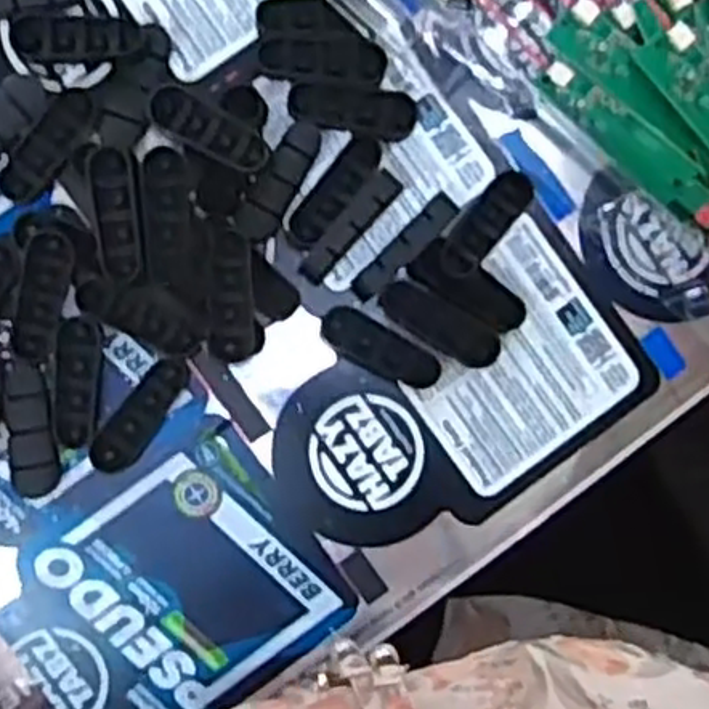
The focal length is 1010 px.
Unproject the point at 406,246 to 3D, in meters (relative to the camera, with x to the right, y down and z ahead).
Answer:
(0.019, -0.040, 0.375)

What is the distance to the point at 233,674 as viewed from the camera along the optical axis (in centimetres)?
37.8

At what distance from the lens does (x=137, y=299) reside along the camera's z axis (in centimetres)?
37.3

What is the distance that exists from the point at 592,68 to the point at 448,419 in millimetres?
139

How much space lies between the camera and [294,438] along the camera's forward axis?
0.382 m

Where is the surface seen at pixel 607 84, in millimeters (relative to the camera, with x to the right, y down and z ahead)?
(92, -98, 372)

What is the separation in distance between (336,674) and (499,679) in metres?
0.063

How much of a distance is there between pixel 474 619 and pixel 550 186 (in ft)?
0.744

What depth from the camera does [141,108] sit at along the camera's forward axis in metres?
0.369

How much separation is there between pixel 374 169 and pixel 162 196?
0.261 feet

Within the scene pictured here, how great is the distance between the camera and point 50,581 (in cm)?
37.3

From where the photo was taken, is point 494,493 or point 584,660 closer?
point 584,660

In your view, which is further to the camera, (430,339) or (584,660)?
(430,339)

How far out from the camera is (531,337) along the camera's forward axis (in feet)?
1.283

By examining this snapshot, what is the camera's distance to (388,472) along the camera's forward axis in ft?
1.261

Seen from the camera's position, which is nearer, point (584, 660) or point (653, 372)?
point (584, 660)

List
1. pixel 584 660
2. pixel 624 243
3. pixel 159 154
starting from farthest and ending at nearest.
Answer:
pixel 624 243 → pixel 159 154 → pixel 584 660

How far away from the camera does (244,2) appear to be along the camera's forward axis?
0.384 metres

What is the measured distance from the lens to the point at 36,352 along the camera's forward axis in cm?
36.9

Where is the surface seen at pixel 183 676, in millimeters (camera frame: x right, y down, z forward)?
(-65, 122, 376)

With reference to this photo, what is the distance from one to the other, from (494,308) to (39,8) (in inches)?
7.81

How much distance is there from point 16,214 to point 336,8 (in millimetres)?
141

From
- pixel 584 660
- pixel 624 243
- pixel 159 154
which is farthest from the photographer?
pixel 624 243
